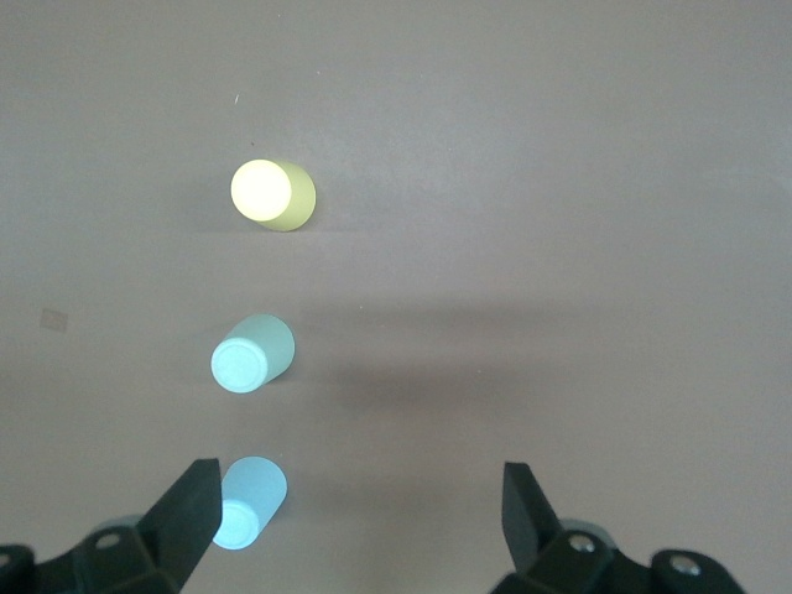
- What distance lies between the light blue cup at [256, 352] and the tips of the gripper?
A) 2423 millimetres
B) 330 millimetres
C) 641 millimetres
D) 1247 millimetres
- B)
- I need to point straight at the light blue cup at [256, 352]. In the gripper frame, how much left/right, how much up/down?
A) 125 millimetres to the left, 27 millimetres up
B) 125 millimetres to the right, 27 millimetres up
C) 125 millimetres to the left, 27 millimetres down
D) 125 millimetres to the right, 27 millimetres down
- C)
